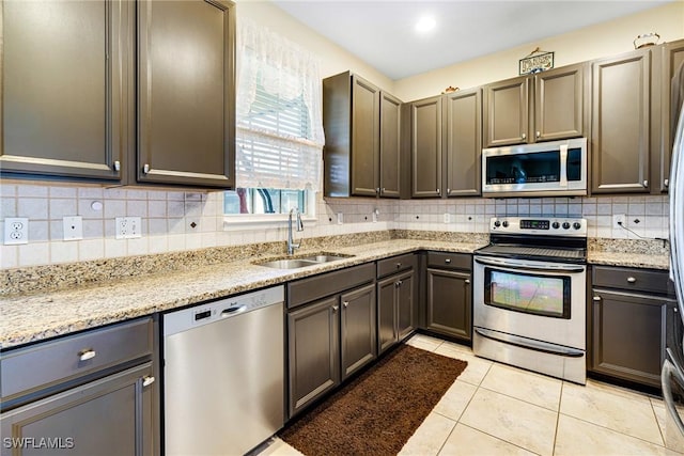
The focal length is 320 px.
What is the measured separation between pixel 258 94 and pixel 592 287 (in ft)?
9.22

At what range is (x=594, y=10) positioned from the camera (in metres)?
2.55

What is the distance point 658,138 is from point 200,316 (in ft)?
10.4

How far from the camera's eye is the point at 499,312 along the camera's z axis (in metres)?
2.68

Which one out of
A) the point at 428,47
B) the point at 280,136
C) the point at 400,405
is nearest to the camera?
the point at 400,405

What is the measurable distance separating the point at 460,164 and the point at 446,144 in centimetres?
26

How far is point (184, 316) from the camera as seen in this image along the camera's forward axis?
1.34 m

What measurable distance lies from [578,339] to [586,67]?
209cm

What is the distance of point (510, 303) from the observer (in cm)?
264

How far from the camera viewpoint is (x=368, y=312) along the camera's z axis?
96.9 inches

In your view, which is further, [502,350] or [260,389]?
[502,350]

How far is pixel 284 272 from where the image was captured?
5.93 ft

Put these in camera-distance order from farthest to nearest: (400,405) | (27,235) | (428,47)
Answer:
(428,47)
(400,405)
(27,235)

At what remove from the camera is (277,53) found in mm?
2430

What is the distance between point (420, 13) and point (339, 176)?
4.74ft

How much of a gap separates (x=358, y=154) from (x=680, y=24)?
262 cm

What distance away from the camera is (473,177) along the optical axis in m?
3.09

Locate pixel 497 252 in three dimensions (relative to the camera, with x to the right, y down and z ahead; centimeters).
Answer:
(131, 21, 271)

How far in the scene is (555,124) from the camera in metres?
2.65

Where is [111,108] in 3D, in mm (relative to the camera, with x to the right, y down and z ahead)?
(-967, -502, 1349)

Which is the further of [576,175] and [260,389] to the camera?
[576,175]

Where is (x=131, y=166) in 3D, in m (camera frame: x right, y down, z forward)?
(-0.93, -0.28, 1.43)
